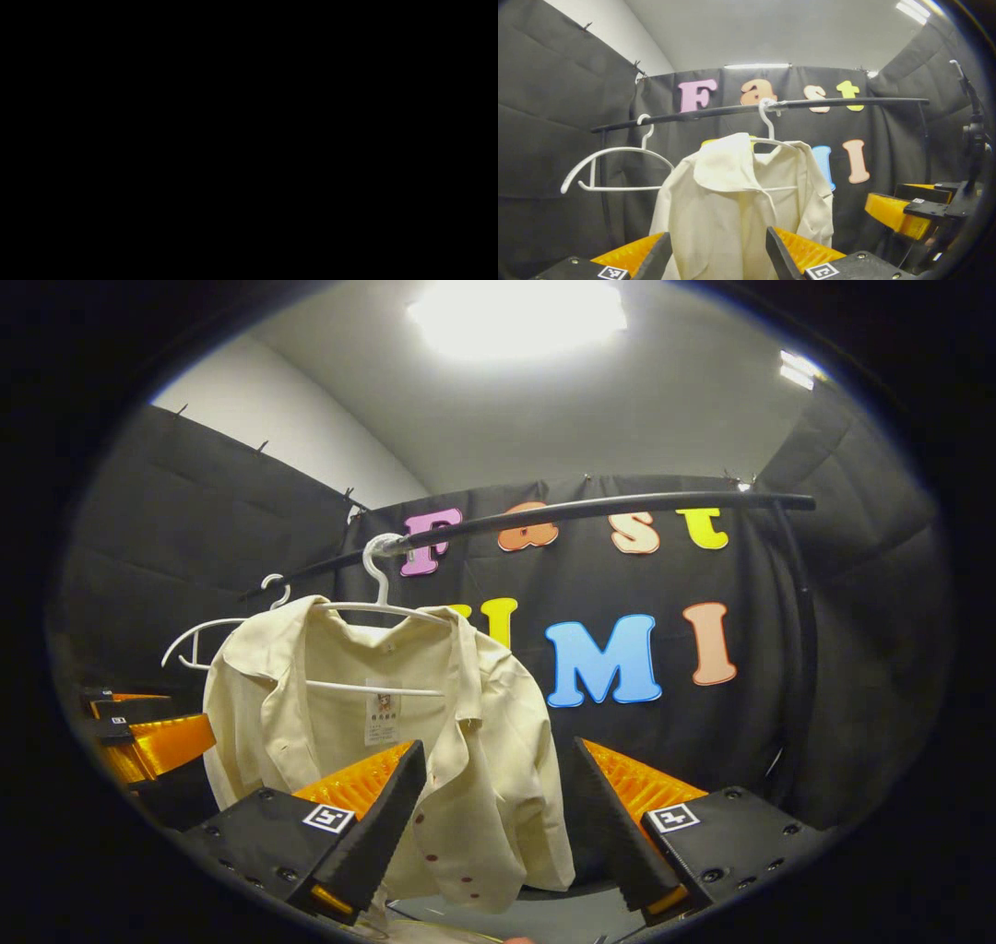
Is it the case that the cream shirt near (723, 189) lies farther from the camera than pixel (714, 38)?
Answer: no
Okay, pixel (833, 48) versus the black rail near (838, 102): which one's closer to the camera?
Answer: black rail near (838, 102)
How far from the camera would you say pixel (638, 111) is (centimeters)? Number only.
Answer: 112.0
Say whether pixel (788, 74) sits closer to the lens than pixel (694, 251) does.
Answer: no
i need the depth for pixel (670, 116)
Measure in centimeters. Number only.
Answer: 40.5
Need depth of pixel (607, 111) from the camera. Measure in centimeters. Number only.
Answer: 88.9
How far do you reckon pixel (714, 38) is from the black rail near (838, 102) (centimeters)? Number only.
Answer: 264.7
